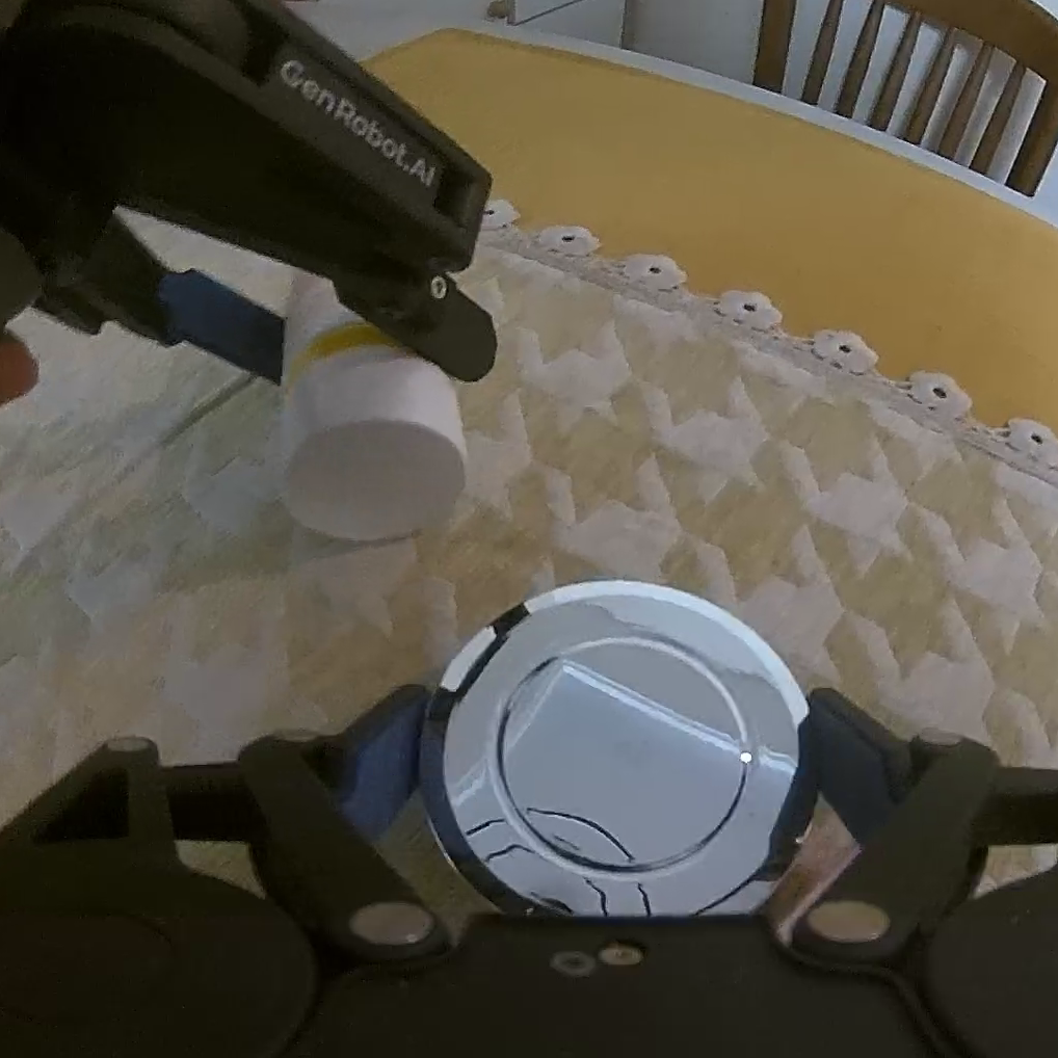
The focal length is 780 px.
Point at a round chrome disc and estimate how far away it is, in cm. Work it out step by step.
Position in the image: (619, 746)
Edge pixels: (421, 749), (804, 749)
Size in pixels = 804 - 421 = 383 px
Real size ≈ 6.2 cm
Distance = focal length * real size / size in pixels = 780 * 6.2 / 383 = 12.6 cm
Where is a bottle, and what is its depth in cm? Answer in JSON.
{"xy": [375, 445], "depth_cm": 16.1}
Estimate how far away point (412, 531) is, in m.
0.187
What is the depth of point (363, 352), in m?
0.162
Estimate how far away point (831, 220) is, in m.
0.292
